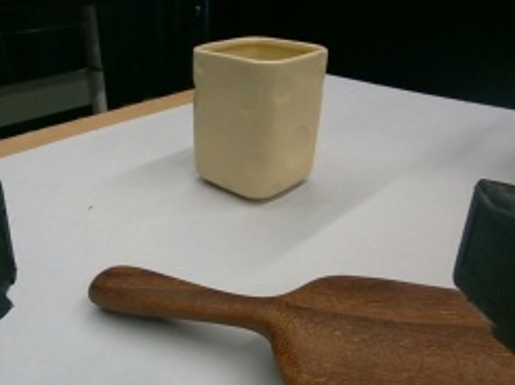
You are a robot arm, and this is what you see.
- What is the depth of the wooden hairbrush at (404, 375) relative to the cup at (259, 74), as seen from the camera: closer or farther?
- Closer.
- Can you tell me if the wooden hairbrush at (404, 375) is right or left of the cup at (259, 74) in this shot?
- Right.
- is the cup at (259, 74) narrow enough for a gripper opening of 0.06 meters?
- No.
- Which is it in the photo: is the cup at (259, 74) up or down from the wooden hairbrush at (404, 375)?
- Up.
